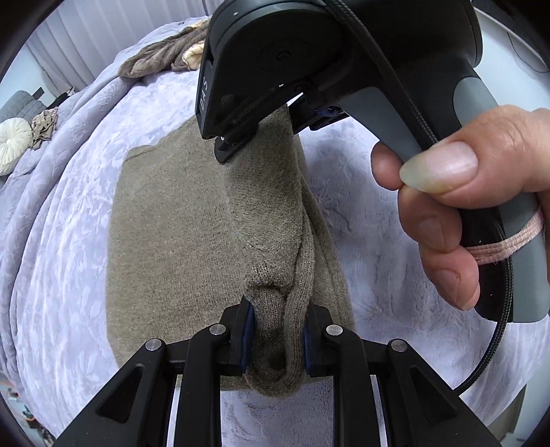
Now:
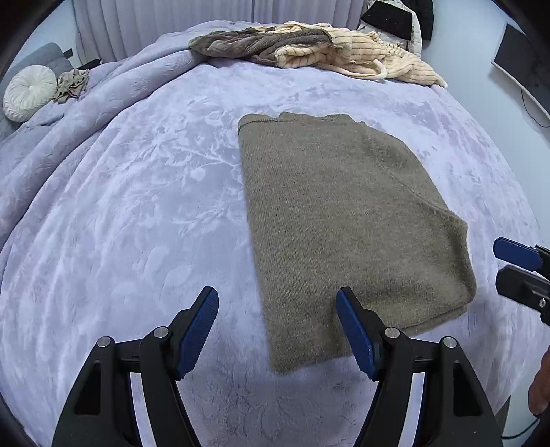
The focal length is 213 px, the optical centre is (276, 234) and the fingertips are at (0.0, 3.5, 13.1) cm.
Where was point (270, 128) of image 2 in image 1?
[136, 163]
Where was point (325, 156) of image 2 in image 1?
[156, 188]
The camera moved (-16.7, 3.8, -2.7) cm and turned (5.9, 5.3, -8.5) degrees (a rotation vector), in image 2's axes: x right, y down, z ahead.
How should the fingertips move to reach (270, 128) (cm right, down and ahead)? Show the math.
Same point in image 1: (136, 163)
Lens distortion: too large to triangulate
Estimated depth ≈ 23.2 cm
Right of the camera ≈ -0.7 cm
Down from the camera ≈ -12.8 cm
From the fingertips = (right, down, depth) − fingertips = (-0.7, -12.8, 23.2) − (0.0, 3.5, 13.1) = (-0.7, -16.3, 10.1) cm
If I closed now, would that point be between the fingertips? no
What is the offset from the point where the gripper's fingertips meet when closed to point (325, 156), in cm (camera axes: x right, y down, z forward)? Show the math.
Same point in image 1: (156, 188)
Lens distortion: too large to triangulate
Estimated depth ≈ 19.7 cm
Right of the camera ≈ 4.8 cm
Down from the camera ≈ -7.7 cm
From the fingertips = (right, down, depth) − fingertips = (4.8, -7.7, 19.7) − (0.0, 3.5, 13.1) = (4.8, -11.2, 6.6) cm
If I closed now, would that point be between the fingertips? no
